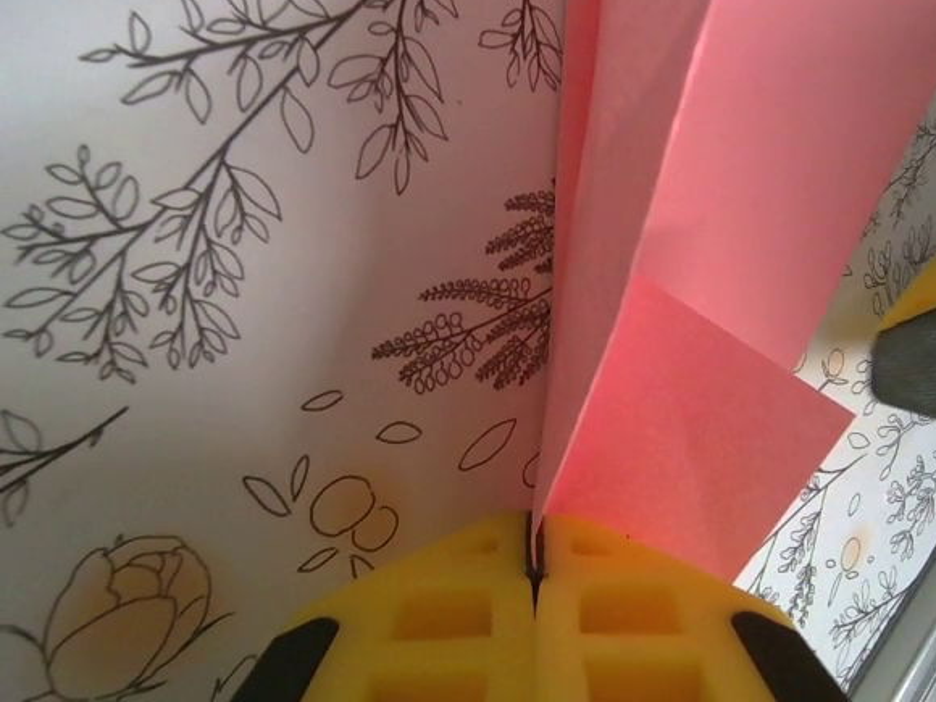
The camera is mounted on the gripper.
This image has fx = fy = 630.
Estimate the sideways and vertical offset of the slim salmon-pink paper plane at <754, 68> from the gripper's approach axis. right: 3.3 cm / up: 6.4 cm
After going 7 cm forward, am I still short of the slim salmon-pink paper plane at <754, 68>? nope
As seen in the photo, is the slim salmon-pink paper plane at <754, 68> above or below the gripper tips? above
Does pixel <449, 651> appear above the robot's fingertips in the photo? nope
